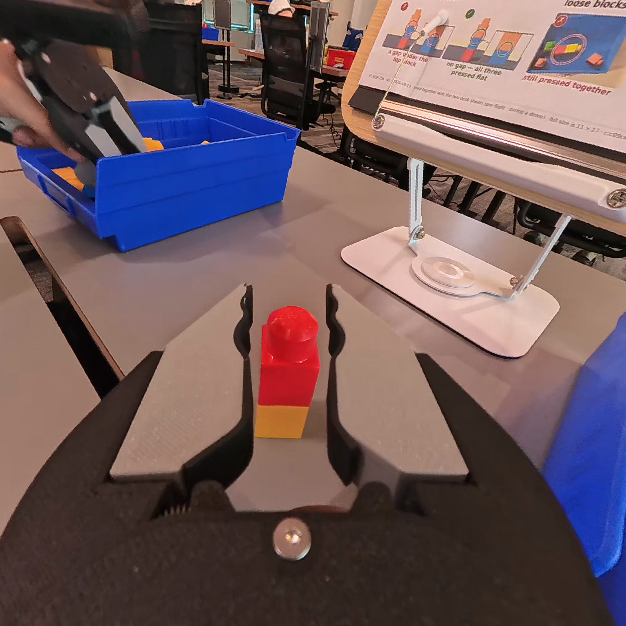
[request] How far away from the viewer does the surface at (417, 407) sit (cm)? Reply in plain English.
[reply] Roughly 7.8 centimeters.
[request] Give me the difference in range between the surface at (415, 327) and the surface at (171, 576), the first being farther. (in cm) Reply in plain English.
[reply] The surface at (415, 327) is 28.3 centimeters farther back.
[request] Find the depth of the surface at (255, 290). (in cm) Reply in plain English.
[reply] Approximately 33.1 centimeters.
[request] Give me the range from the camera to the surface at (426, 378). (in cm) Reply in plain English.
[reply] The surface at (426, 378) sits about 8.7 centimeters away.
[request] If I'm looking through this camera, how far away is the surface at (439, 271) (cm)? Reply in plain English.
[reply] It's 39.6 centimeters away.
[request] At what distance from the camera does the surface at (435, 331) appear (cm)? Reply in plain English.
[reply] Depth: 32.7 centimeters.
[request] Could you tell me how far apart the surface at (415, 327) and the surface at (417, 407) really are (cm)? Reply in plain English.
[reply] They're about 26.0 centimeters apart.
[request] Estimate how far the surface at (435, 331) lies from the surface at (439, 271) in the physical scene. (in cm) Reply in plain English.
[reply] Around 10.1 centimeters, point to point.
